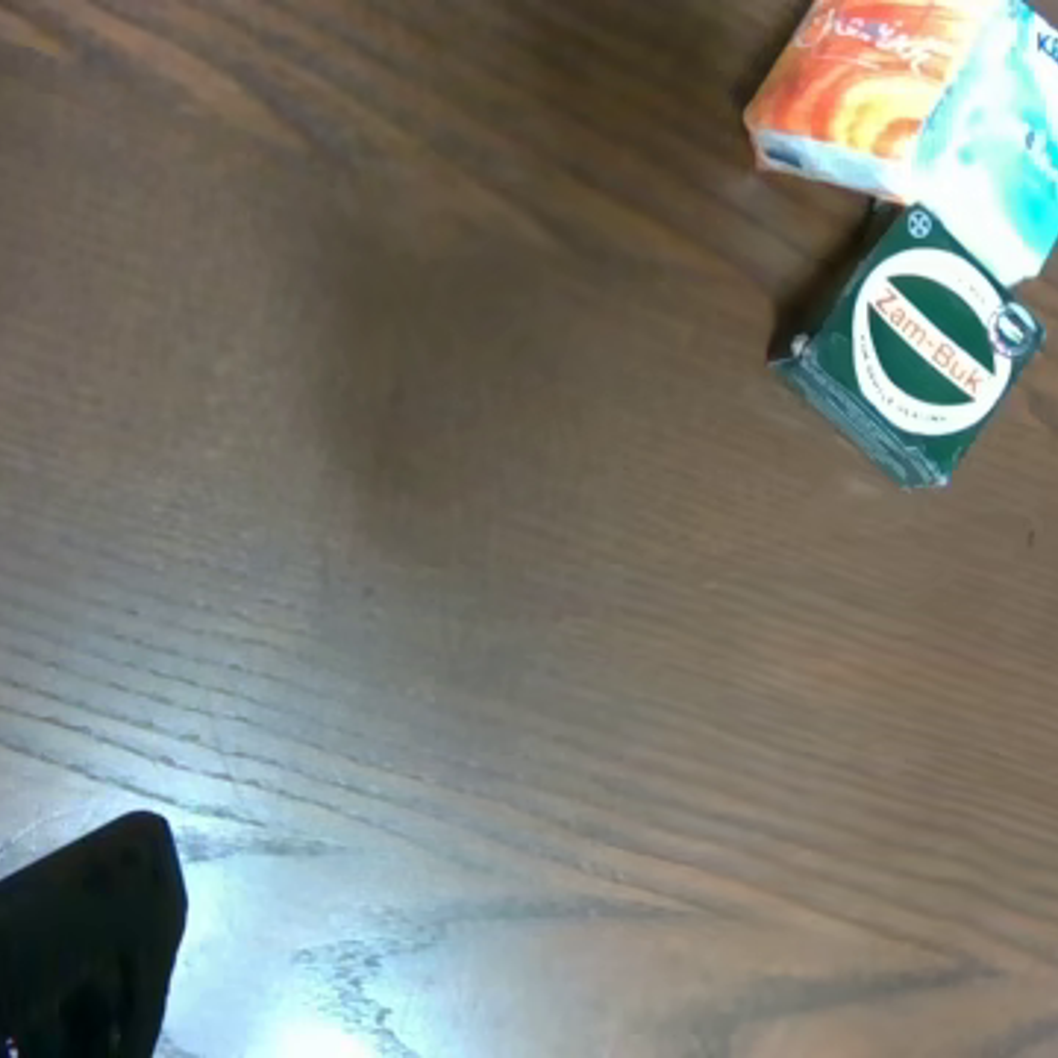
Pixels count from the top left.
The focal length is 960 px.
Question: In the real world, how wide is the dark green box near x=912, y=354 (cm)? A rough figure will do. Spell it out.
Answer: six centimetres

